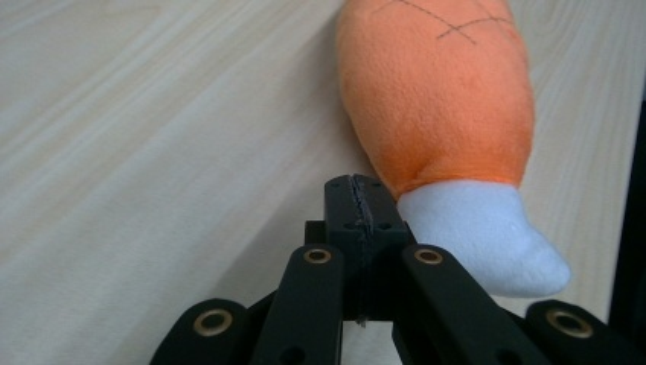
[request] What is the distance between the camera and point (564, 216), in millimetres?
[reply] 152 millimetres.
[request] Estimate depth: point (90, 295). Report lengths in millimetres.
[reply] 106 millimetres.
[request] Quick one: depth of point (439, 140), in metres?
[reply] 0.116 metres.
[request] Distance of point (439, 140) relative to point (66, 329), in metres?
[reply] 0.135 metres.
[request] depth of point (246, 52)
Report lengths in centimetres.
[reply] 15.6 centimetres.
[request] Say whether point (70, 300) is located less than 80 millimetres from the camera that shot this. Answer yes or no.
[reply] No.
